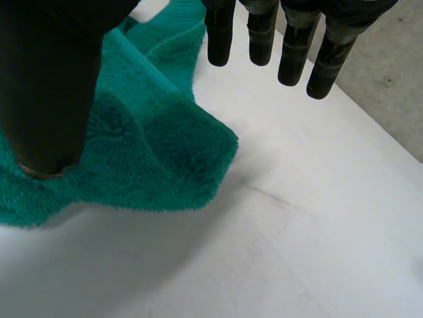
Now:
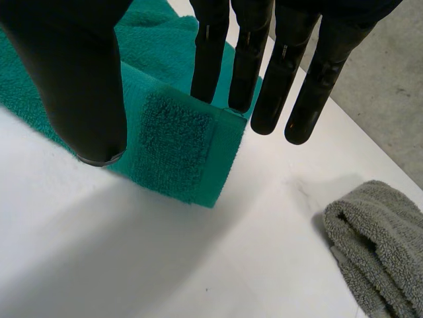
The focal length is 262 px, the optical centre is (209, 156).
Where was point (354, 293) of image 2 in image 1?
out of view
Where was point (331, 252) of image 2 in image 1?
out of view
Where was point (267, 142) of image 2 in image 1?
[375, 214]
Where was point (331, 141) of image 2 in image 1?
[421, 200]
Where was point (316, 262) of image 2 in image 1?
out of view
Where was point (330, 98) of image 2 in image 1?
[397, 142]
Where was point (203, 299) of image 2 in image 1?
out of view
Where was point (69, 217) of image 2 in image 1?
out of view
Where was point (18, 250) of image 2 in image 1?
out of view
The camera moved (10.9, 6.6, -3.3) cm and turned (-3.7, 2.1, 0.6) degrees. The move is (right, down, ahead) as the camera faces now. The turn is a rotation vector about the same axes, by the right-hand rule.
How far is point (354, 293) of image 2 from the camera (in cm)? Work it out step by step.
Match in image 1: out of view, so can't triangulate
Estimated depth ≈ 26.1 cm
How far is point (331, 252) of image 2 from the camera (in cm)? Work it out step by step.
Match in image 1: out of view, so can't triangulate
Estimated depth ≈ 28.4 cm
